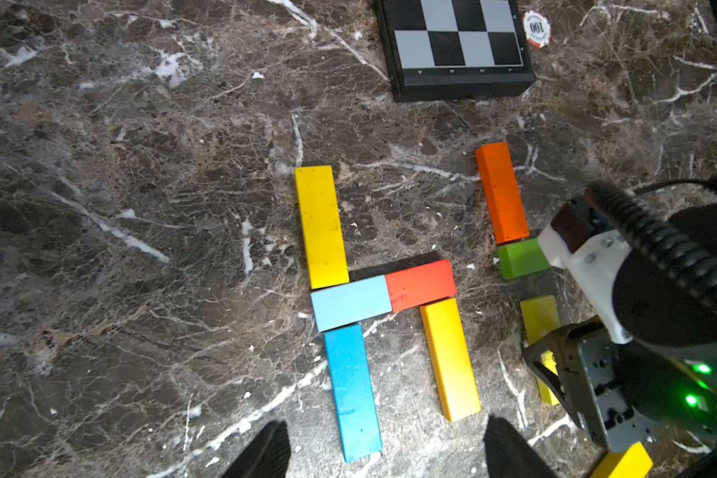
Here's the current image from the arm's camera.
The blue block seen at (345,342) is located 144mm from the end effector's fingertips.
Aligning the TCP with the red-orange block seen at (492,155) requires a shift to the right.
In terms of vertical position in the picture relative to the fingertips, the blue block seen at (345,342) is further up.
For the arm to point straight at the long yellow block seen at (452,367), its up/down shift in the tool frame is 104mm down.
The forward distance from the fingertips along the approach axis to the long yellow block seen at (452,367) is 128mm.
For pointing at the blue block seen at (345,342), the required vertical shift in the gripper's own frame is down.
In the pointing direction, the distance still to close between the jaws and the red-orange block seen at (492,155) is 242mm.
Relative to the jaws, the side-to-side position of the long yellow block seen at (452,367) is 58mm to the right.
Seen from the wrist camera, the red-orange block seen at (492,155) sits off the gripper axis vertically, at 36mm up.
